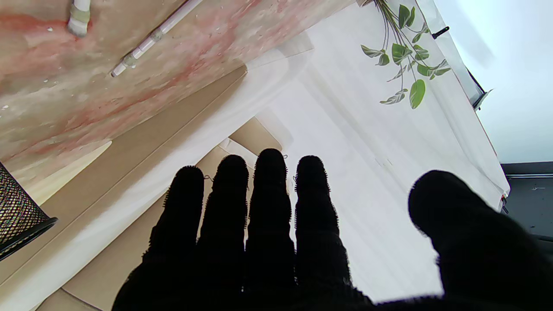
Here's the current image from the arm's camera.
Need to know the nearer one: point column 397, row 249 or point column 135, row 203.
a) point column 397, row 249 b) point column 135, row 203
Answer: b) point column 135, row 203
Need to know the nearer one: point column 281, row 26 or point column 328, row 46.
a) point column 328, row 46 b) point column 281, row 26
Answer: b) point column 281, row 26
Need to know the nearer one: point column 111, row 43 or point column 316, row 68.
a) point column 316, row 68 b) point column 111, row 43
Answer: b) point column 111, row 43
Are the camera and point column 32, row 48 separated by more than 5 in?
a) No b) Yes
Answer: b) Yes
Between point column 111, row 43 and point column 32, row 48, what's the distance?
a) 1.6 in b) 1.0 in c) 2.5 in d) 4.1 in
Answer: c) 2.5 in
